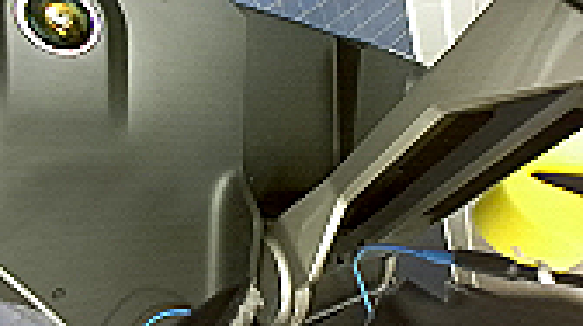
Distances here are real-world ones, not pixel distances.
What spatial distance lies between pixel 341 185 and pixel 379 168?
0.131ft

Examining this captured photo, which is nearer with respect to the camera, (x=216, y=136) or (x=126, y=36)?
(x=126, y=36)

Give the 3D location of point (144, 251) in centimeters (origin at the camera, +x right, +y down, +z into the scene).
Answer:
(-14.3, 8.0, 31.1)

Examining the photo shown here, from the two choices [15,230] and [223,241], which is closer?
[15,230]

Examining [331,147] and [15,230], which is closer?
[15,230]

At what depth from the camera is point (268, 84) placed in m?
0.42

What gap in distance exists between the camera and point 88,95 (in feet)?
0.86

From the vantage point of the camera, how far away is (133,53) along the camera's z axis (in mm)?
281

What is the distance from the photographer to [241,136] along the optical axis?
0.36 meters

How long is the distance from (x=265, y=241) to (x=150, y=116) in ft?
0.57

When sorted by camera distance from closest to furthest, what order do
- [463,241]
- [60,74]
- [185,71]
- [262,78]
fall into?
[60,74]
[185,71]
[262,78]
[463,241]

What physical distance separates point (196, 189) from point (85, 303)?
0.14 metres

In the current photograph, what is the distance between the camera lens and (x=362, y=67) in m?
0.47

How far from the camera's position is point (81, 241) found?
278 mm

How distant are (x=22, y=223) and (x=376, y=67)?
1.559ft

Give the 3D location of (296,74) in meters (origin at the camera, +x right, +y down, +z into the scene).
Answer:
(0.014, -0.140, 0.448)

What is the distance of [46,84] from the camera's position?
0.806 feet

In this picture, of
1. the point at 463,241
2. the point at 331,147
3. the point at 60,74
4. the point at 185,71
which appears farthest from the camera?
the point at 463,241

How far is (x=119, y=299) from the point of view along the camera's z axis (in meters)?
0.30

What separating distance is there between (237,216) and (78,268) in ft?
0.51

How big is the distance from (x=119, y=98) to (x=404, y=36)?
0.92 m

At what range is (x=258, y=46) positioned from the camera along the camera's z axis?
407mm

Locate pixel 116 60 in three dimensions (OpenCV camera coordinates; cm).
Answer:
(-15.0, -9.8, 27.2)
